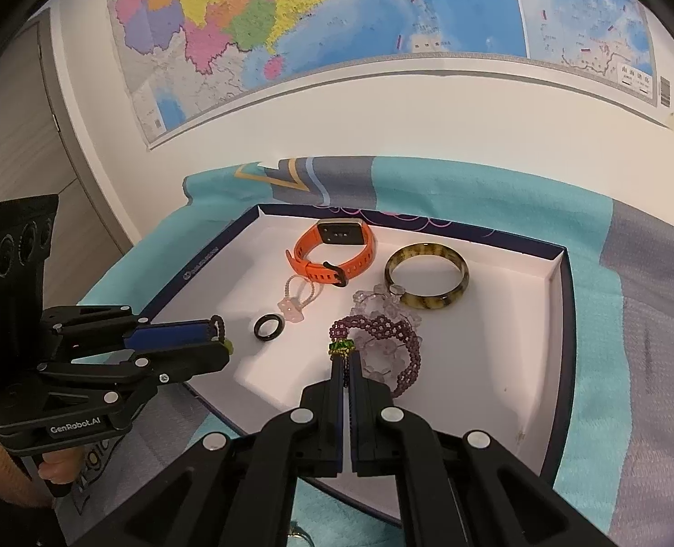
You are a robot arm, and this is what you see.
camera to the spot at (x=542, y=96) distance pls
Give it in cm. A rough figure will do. 15
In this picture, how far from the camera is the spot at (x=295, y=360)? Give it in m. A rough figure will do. 0.17
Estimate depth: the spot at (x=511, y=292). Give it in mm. 166
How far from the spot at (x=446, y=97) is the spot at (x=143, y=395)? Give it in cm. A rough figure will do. 31
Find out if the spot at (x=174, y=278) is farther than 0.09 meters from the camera yes
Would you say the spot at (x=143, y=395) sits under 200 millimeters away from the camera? yes
